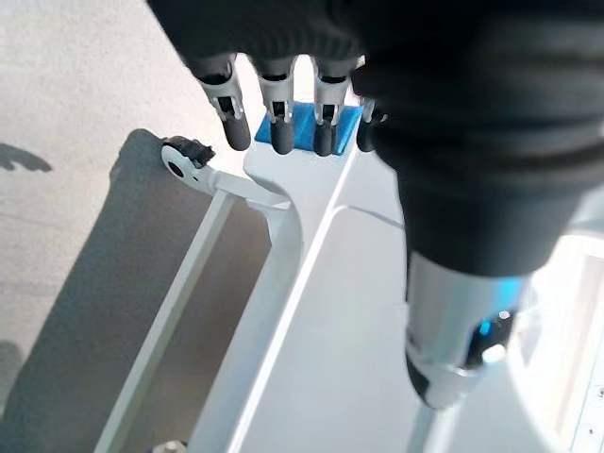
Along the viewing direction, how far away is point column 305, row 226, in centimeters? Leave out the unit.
25.0

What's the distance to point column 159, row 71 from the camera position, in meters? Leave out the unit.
0.574

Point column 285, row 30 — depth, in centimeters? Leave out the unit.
6.4

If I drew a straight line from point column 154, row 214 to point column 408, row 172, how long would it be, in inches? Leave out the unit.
26.6

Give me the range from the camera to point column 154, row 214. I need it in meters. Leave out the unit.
0.637

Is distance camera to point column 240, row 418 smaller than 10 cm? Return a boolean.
false

